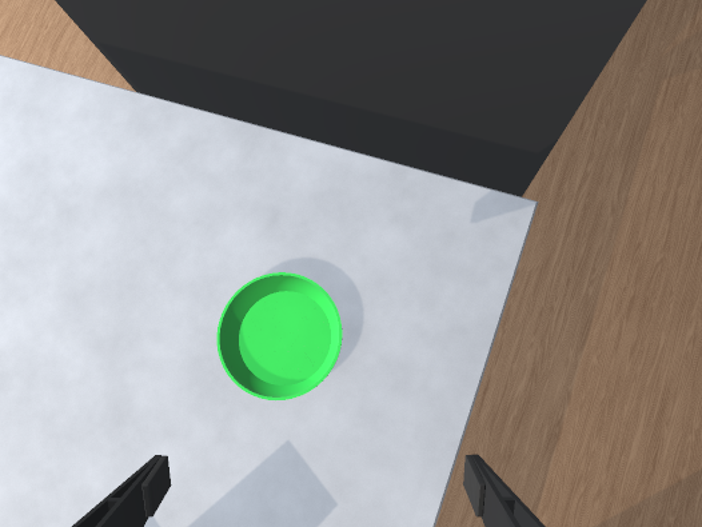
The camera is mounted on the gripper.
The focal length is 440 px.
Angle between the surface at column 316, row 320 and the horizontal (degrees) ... 0°
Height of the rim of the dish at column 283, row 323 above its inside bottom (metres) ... 0.02m
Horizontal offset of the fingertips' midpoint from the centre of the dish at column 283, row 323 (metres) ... 0.10m
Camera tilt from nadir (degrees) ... 17°
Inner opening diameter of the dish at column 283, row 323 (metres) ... 0.10m
